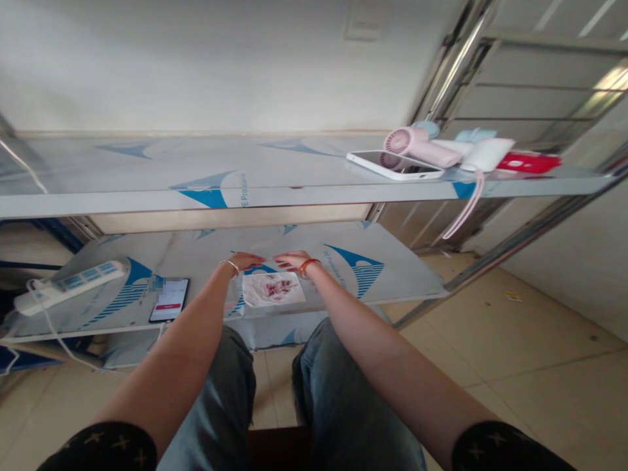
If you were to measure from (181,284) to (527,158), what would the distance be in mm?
807

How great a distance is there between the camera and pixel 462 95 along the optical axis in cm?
80.4

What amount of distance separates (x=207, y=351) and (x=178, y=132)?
701 millimetres

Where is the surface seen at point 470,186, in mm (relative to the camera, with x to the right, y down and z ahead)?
(207, -89, 333)

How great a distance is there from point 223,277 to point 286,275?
305mm

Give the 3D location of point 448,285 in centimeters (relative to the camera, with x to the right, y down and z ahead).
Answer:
(38.0, 19.5, 69.2)

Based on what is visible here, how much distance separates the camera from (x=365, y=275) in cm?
70.5

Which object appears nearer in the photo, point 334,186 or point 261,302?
point 334,186

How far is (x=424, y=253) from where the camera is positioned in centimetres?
157.8

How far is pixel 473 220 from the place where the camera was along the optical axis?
60.97 inches

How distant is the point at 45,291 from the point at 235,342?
0.530 meters

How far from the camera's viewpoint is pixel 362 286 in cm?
65.9

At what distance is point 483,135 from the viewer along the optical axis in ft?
1.305

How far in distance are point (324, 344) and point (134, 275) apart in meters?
0.615

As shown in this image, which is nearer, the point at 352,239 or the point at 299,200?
the point at 299,200

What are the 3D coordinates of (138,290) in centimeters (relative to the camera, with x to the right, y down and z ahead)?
(-50.1, 21.0, 51.3)

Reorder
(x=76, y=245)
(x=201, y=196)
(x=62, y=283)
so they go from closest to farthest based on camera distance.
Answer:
(x=201, y=196) < (x=62, y=283) < (x=76, y=245)

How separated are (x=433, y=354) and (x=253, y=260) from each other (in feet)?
3.270

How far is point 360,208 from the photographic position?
1057mm

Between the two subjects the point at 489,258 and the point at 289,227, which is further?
the point at 289,227

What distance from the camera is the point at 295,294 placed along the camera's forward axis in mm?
606

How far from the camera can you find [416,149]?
39.1 cm

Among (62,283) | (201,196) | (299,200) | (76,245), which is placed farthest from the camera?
(76,245)
